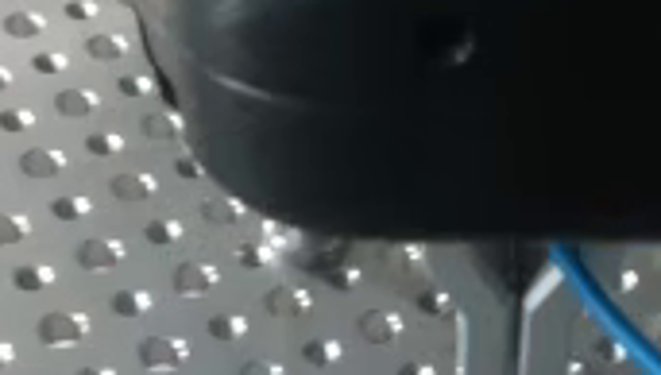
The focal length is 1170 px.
the surface at (210, 268) distance from lens: 25.0 cm
the surface at (110, 94) camera range: 28.1 cm
sensor-to-surface at (9, 291) distance: 24.0 cm
distance from camera to the surface at (160, 260): 25.0 cm
straight-line distance the surface at (210, 268) to the surface at (330, 373): 3.5 cm
the surface at (90, 237) z distance from camera: 25.2 cm
